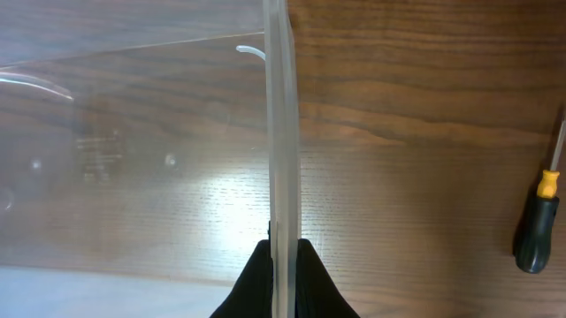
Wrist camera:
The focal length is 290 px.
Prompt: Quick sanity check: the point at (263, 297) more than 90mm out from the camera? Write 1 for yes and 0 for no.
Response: 0

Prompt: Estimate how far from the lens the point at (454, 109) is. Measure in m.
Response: 0.233m

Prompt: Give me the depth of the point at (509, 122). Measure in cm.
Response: 23.5cm

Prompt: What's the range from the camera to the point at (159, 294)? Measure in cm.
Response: 30.5cm

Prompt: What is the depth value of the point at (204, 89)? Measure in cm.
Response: 23.4cm

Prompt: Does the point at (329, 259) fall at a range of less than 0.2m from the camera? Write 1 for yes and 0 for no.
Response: 0

